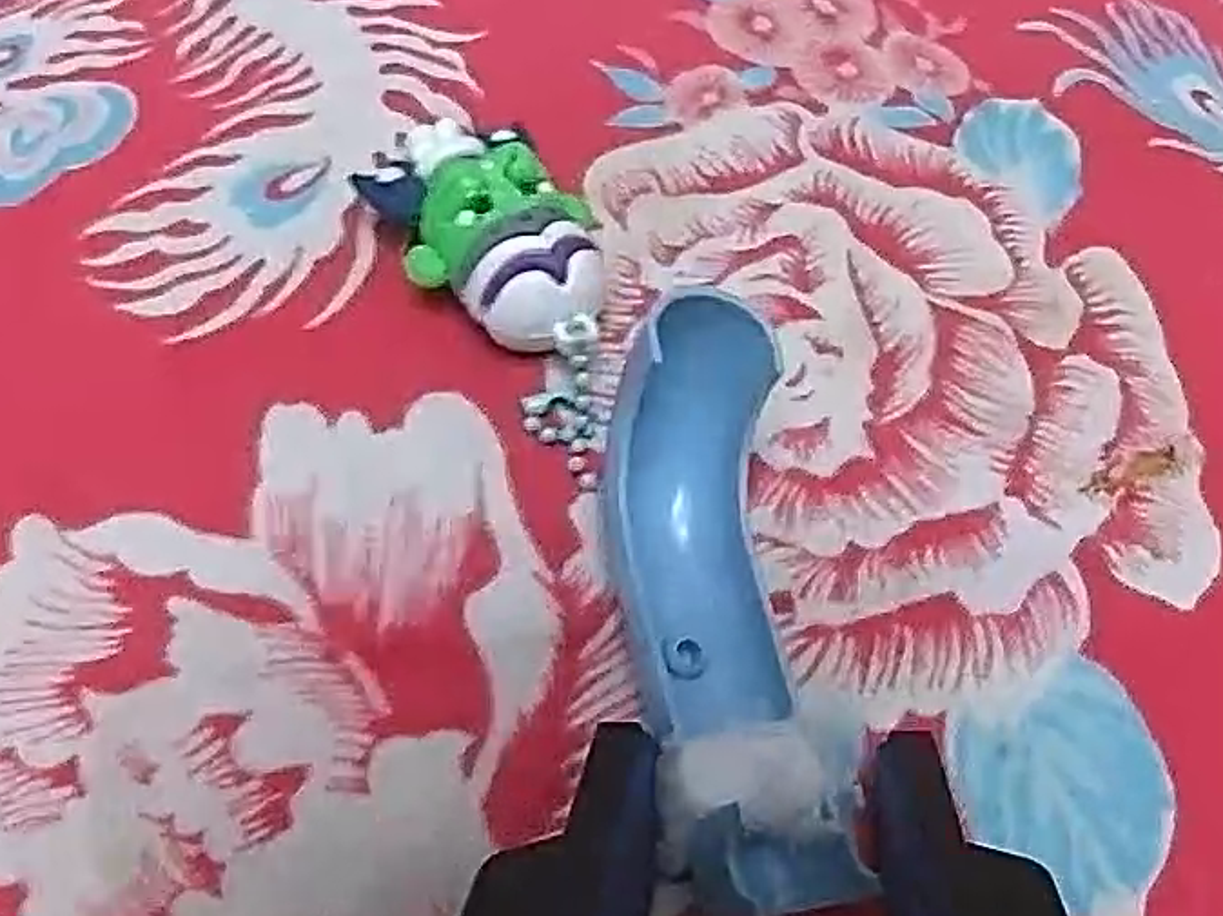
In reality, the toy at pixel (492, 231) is 0.023 m wide.
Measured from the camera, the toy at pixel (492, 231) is 0.152 m away.
